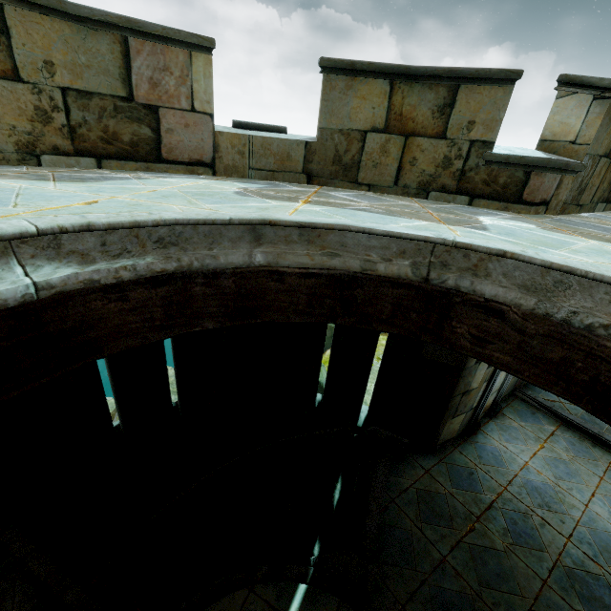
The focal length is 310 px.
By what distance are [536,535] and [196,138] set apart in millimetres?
7508

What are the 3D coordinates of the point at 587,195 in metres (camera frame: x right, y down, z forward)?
(4.11, -1.61, 4.45)

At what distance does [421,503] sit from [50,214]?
19.5 feet

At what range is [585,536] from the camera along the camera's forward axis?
477 centimetres

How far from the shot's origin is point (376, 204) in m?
3.20

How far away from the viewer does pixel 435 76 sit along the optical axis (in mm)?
3555

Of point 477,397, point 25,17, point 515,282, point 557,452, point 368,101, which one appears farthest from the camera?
point 557,452

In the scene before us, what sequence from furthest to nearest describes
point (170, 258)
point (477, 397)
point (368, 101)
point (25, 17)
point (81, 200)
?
point (477, 397), point (368, 101), point (25, 17), point (81, 200), point (170, 258)

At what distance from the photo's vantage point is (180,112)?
361 centimetres

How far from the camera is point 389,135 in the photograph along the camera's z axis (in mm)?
3939

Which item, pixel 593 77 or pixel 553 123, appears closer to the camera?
pixel 593 77

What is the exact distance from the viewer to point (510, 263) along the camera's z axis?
1.68 metres

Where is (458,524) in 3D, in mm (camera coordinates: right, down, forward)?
(2371, 3390, 4727)

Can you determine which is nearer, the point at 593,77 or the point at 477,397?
the point at 593,77

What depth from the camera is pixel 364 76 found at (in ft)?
12.1

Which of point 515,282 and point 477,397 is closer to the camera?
point 515,282

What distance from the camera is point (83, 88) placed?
3.15 metres

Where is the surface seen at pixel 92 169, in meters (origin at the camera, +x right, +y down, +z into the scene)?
(-2.38, -1.52, 3.41)

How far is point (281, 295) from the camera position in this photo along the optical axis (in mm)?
1954

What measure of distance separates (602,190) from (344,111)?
4.32m

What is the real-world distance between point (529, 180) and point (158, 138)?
4.45m

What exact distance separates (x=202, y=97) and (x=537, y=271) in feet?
12.9

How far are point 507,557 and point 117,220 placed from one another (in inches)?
247
